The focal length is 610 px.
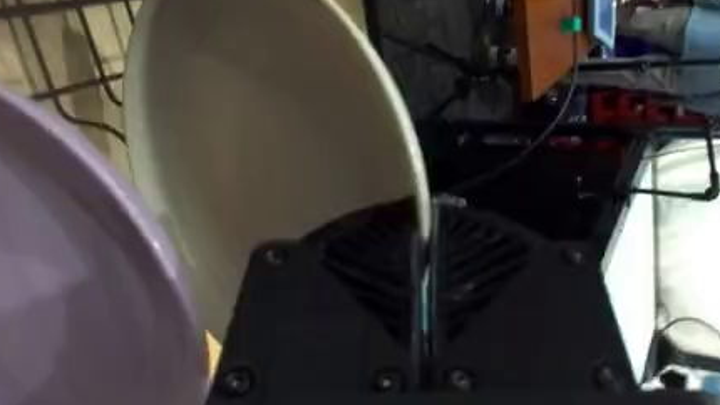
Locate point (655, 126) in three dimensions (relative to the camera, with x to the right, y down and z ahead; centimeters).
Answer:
(144.9, -37.2, 287.1)

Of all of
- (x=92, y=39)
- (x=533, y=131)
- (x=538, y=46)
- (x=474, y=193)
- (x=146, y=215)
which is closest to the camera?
(x=146, y=215)

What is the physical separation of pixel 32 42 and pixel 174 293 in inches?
7.15

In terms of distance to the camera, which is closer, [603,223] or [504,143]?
[603,223]

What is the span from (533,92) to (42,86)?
1391 mm

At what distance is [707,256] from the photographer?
2.943 meters

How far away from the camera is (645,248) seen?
2.805 meters

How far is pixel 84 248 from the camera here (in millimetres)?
203

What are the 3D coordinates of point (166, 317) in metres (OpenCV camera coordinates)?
(-0.056, 0.034, 0.189)

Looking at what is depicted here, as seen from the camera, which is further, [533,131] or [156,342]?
[533,131]

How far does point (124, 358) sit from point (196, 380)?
0.041 m

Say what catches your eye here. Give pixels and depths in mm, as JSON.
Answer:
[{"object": "larger purple plate", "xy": [9, 293], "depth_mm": 223}]

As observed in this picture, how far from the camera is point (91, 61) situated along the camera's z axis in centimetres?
32.8

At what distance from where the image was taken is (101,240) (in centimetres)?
19.7

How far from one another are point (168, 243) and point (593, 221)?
7.821ft

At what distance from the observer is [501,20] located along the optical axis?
437.3cm

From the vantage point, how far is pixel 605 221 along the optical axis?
7.335 ft

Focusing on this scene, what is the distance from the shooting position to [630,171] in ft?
8.472
